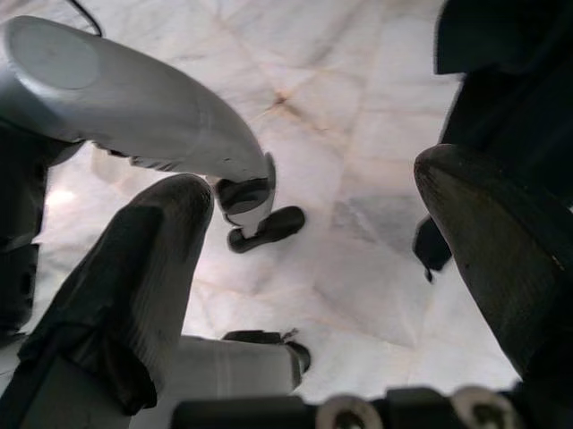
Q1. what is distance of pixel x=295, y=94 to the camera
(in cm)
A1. 87.3 cm

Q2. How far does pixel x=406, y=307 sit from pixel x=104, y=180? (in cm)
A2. 78.2 cm

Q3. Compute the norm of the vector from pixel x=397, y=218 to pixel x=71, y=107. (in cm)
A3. 63.0 cm

